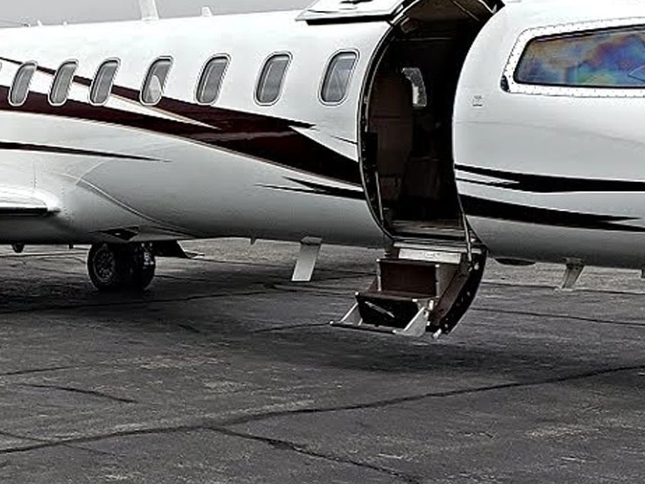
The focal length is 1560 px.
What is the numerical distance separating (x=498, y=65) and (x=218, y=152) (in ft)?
9.00

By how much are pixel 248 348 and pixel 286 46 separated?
7.52 feet

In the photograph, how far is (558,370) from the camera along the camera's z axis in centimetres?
1035

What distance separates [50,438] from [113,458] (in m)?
0.63

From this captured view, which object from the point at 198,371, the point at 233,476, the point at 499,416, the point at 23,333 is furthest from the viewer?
the point at 23,333

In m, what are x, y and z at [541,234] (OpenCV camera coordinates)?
(1.39, -0.05, 9.89)

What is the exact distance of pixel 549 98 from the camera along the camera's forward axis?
9705 millimetres

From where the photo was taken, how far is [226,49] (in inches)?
482

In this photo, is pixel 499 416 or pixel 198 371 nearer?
pixel 499 416

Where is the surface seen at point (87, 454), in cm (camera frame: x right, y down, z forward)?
(-111, 100, 742)

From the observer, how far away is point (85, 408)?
876cm

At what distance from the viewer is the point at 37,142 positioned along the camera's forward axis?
538 inches

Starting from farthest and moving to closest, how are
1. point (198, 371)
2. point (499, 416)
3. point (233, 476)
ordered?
point (198, 371) > point (499, 416) > point (233, 476)

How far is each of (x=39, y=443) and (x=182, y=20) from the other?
632 centimetres

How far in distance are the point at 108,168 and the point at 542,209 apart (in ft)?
14.9

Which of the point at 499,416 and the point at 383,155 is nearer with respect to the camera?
the point at 499,416

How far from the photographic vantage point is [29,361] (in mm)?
10633

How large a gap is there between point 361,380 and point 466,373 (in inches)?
30.3

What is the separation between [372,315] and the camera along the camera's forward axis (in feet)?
34.8

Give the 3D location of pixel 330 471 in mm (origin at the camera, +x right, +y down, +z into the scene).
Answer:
(37, 1032, 7082)

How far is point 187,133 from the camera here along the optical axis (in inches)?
481

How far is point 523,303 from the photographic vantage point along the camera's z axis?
14886 mm

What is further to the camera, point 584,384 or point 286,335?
point 286,335
